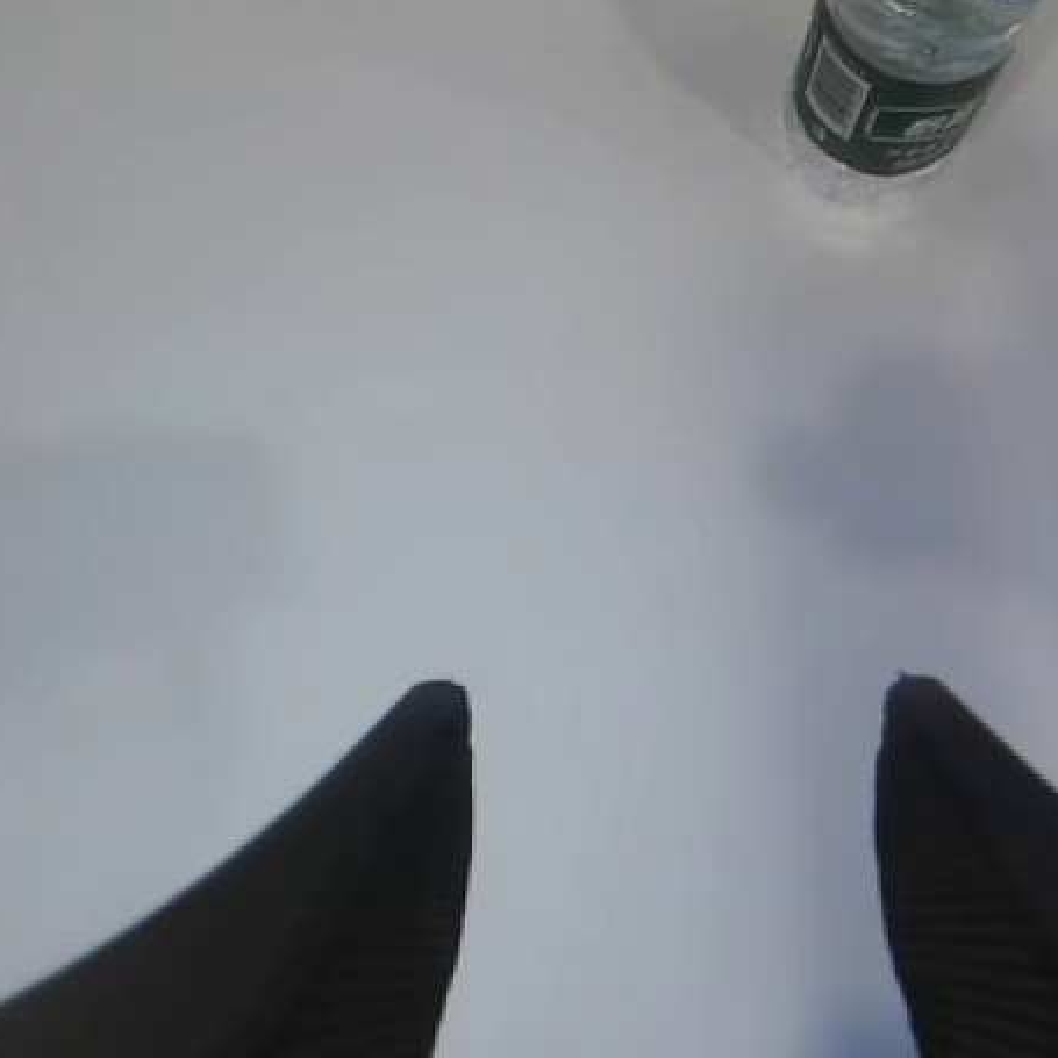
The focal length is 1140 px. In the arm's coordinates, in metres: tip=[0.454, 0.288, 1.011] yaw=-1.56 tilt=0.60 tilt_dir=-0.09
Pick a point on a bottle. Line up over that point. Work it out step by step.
Bottle: pixel (917, 22)
Where the gripper would land: (610, 741)
Gap right in the picture: about 0.075 m
Gap up in the picture: about 0.187 m
Picture right, in the arm's axes = (cos(yaw), sin(yaw)) = (cos(-1.56), sin(-1.56)) = (0.011, -1.000)
Picture up, in the arm's axes = (-sin(yaw), cos(yaw)) = (1.000, 0.011)
Move = gap right * picture right + gap up * picture up = 0.075 * (0.011, -1.000) + 0.187 * (1.000, 0.011) = (0.188, -0.073) m
New position = tip + move = (0.454, 0.288) + (0.188, -0.073) = (0.642, 0.215) m
Distance to move = sqrt(0.188^2 + (-0.073)^2) = 0.202 m
Lined up before moving (within 0.02 m)? 0.202 >= 0.02, so no
